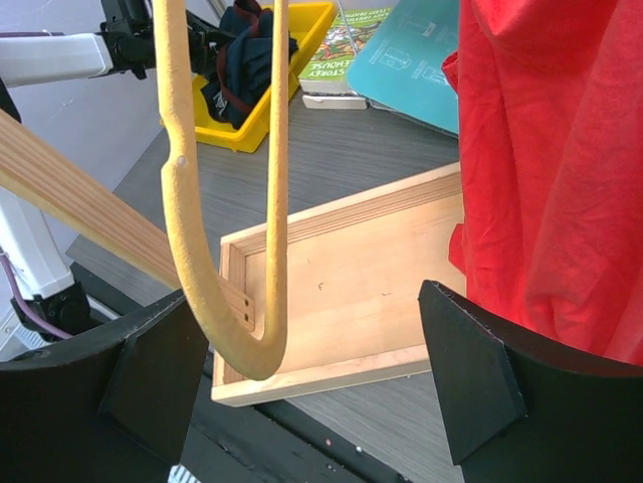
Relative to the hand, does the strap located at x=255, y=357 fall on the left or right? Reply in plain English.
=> I'd say left.
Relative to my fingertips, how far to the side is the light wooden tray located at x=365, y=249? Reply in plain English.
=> About 2.4 inches right, I think.
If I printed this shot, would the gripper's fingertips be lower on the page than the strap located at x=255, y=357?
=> No.
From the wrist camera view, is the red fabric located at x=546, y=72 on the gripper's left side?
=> No.
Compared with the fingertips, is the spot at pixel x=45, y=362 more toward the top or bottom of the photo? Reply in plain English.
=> The spot at pixel x=45, y=362 is closer to the bottom edge than the fingertips.
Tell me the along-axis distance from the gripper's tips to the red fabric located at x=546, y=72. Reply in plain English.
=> Approximately 5.2 inches.
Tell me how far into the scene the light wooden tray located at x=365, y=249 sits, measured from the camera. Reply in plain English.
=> The depth is 21.5 inches.
